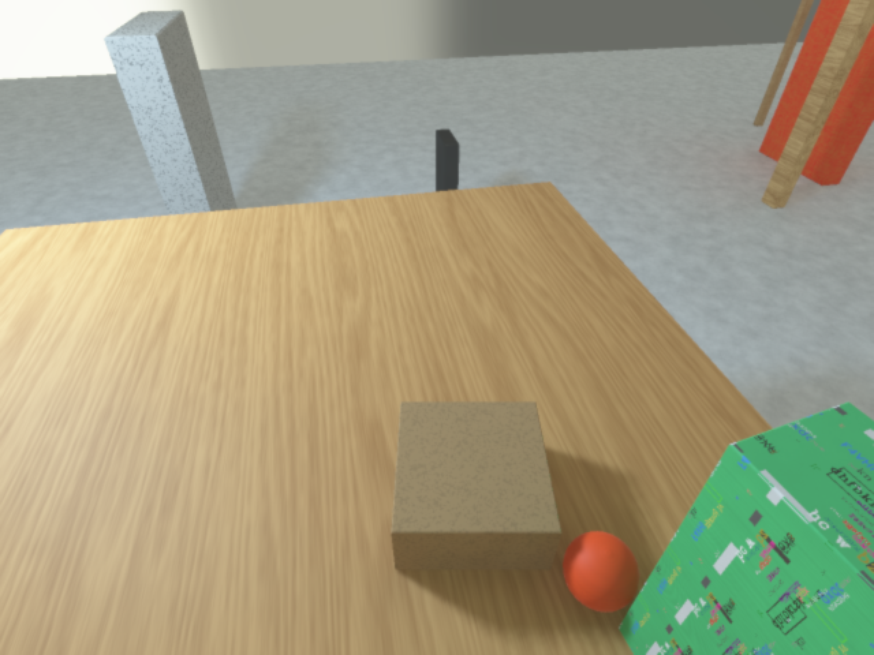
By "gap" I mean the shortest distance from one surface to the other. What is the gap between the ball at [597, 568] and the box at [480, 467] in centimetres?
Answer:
0.6 centimeters
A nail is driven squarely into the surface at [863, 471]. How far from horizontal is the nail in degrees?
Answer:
90°
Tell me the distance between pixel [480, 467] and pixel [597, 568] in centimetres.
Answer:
10.0 centimeters
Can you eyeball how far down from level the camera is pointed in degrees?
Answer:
40°
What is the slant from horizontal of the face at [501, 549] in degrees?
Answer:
90°
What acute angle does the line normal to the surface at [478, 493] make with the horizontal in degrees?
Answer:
90°
